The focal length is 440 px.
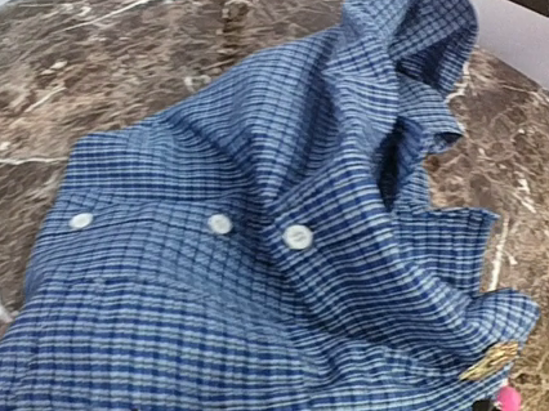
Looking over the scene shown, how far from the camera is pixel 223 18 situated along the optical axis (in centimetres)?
46.4

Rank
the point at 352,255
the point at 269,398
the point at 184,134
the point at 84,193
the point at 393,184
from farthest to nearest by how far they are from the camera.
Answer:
the point at 184,134
the point at 84,193
the point at 393,184
the point at 352,255
the point at 269,398

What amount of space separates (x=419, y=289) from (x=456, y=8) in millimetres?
264

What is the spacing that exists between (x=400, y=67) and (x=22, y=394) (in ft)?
1.215

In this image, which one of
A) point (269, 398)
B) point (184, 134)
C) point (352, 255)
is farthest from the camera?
point (184, 134)

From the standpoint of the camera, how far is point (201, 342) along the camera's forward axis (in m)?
0.175

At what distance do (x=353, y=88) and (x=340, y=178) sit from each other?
76mm

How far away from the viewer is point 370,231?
18.8cm

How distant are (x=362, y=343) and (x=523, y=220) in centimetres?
25.0

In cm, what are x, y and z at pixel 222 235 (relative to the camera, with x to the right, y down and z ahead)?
(-2.9, 1.7, 24.7)

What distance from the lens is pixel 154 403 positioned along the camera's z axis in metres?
0.152

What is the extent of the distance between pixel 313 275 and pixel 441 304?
6.8 cm

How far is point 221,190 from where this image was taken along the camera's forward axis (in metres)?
0.284

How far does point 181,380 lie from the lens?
0.161m

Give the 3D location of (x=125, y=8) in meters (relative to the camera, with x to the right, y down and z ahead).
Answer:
(-0.169, -0.222, 0.447)

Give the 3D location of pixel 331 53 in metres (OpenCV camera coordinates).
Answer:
(0.037, -0.099, 0.277)

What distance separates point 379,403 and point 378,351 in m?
0.032

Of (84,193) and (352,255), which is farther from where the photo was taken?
(84,193)

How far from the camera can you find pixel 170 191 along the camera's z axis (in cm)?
27.9

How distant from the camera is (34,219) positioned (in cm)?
26.9

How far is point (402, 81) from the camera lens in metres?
0.368

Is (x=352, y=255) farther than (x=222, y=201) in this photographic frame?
No

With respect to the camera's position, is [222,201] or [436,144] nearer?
[222,201]
